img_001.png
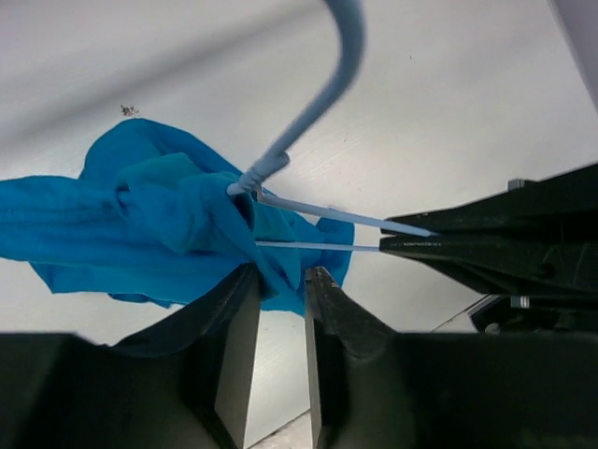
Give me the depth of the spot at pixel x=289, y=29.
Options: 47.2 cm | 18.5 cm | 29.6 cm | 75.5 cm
47.2 cm

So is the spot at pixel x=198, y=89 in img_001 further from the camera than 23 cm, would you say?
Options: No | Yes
Yes

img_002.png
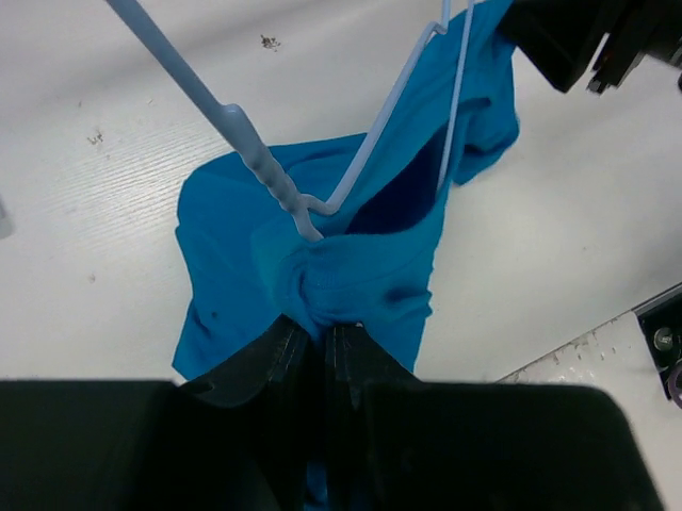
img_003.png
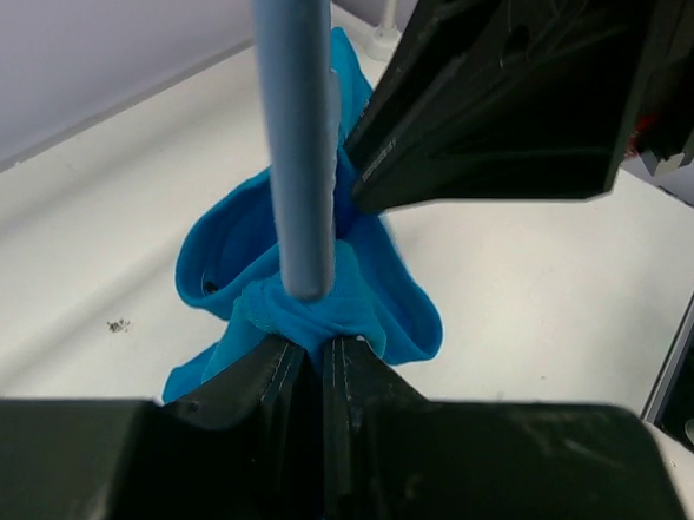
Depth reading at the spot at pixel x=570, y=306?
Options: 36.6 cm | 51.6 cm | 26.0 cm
51.6 cm

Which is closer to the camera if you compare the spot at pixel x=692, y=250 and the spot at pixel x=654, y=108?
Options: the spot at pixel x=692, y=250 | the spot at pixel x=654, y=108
the spot at pixel x=654, y=108

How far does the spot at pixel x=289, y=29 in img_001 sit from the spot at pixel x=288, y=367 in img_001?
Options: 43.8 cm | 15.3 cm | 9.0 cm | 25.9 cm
43.8 cm

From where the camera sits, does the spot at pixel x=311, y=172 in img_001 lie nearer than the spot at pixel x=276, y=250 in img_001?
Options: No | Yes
No

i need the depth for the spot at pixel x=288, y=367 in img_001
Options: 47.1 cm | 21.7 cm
47.1 cm

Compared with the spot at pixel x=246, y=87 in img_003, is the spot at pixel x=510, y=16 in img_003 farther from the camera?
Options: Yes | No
No

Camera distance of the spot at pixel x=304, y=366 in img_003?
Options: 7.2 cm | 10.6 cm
10.6 cm

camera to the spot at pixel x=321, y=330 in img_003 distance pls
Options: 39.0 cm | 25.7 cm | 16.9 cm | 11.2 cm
11.2 cm

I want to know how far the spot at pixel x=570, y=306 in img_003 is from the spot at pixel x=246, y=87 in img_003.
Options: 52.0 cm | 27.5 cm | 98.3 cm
52.0 cm

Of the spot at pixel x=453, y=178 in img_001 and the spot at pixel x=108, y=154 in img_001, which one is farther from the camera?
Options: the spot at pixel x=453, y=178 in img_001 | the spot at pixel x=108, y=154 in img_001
the spot at pixel x=453, y=178 in img_001

